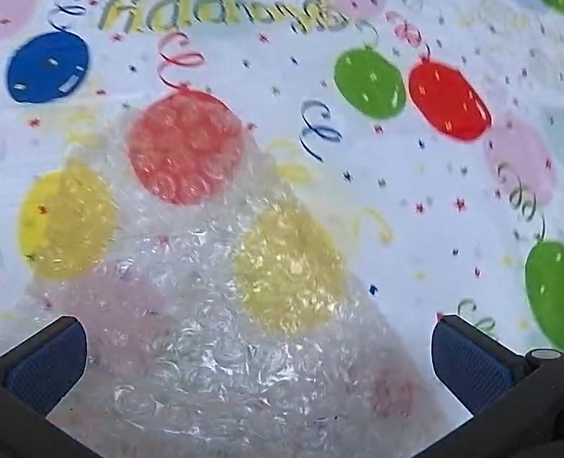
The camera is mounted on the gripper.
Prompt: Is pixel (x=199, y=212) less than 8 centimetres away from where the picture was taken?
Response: No.

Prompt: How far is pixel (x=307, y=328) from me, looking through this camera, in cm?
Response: ~18.7 centimetres.

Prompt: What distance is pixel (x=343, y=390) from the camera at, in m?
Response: ~0.180 metres.

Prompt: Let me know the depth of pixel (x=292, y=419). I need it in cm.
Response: ~17.3 centimetres.

